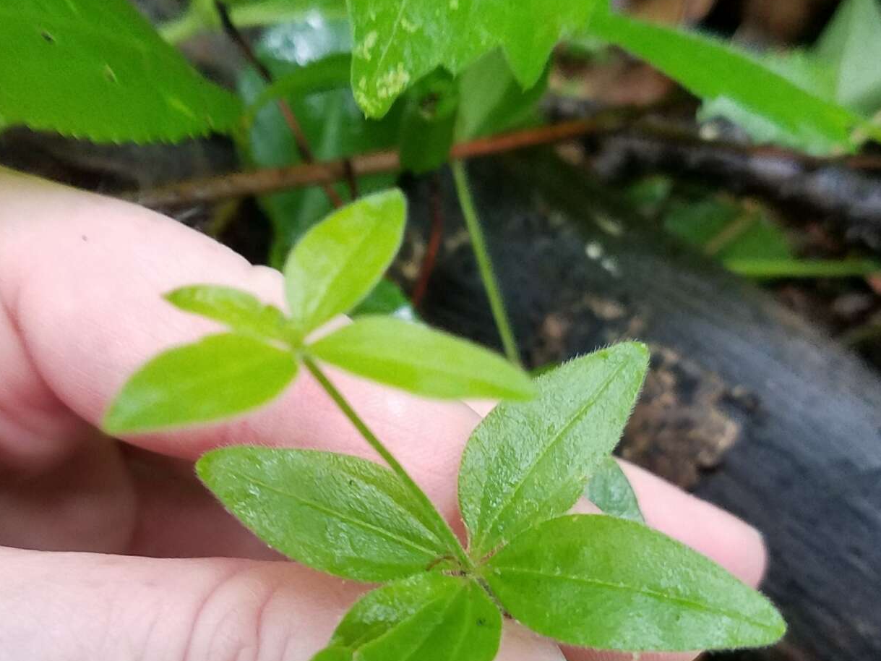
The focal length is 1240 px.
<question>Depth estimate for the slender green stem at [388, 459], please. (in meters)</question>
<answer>approximately 0.085 m</answer>
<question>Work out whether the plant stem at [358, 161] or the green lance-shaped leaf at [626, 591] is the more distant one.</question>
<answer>the plant stem</answer>
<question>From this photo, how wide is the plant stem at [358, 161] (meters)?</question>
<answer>approximately 0.003 m</answer>
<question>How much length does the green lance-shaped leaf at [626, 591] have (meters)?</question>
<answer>approximately 0.021 m</answer>
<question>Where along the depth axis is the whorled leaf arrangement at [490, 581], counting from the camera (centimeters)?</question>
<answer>approximately 9.4 cm</answer>
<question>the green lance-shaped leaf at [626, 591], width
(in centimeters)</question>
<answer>approximately 0.9 cm</answer>
